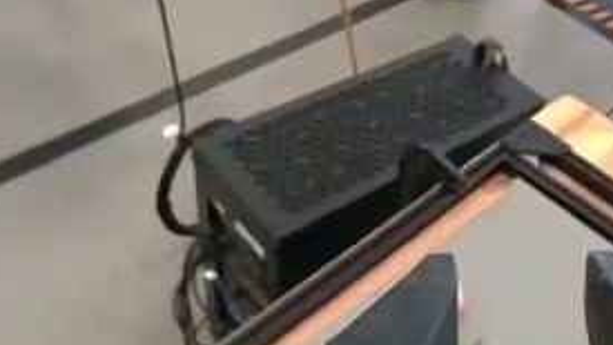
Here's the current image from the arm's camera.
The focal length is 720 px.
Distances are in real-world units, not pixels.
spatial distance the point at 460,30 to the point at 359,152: 138.0 cm
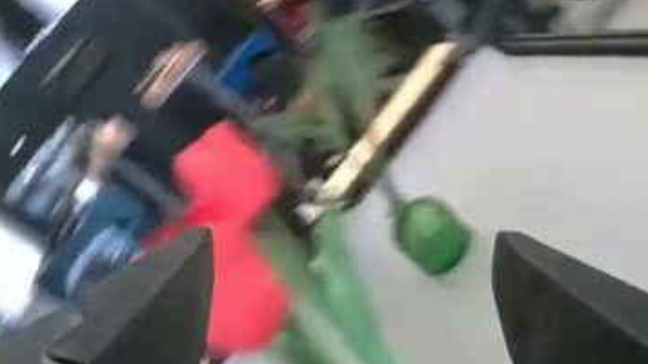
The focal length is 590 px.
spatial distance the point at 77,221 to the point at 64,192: 15.0 cm
